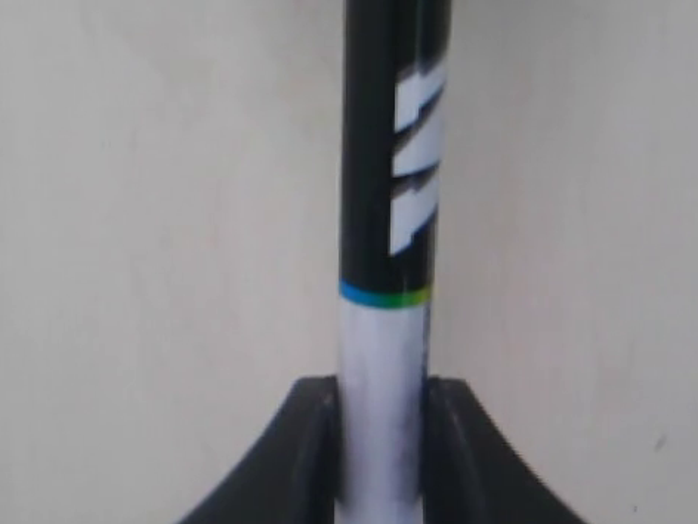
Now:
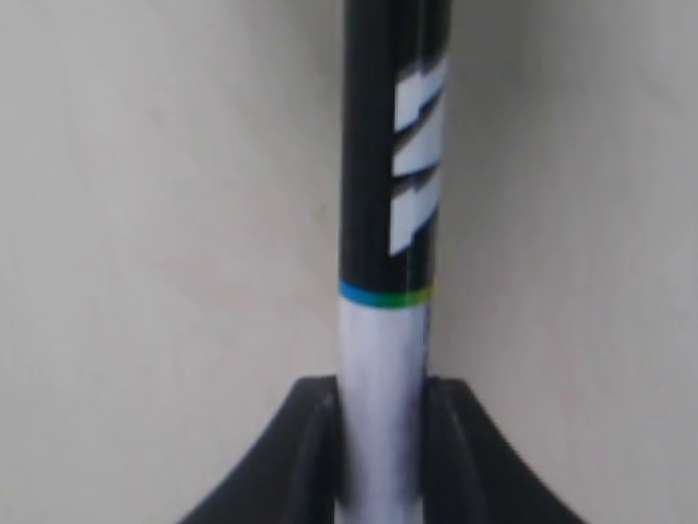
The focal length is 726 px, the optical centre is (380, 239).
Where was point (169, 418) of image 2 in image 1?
[118, 190]
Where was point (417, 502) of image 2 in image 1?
moved
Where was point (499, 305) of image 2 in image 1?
[455, 120]
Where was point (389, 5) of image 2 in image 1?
moved
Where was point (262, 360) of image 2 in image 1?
[217, 143]
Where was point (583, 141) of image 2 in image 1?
out of view
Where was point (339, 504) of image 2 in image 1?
moved
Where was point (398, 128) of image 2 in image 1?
moved
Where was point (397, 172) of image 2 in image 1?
moved
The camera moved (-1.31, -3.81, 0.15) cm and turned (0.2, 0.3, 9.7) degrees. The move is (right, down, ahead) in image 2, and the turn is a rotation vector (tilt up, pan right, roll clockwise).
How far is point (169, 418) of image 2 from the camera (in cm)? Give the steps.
Match in image 1: (118, 190)
Lens distortion: small
Without the rotation = (118, 190) rotated by (-0.2, -0.3, -9.7) degrees = (109, 238)
Shift in y = 238 - 418 = -180 px
Pixels from centre = 238 - 239 = -1 px
Depth = (focal length * move down - pixels from centre * move ahead) / shift = (726 * (-3.81) - (-1) * 0.15) / (-180) = (-2766.06 - (-0.15)) / (-180) = -2765.91 / (-180) = 15.4 cm
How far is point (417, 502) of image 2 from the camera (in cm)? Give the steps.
Match in image 1: it moved, so can't triangulate
Depth ~ 10.9 cm
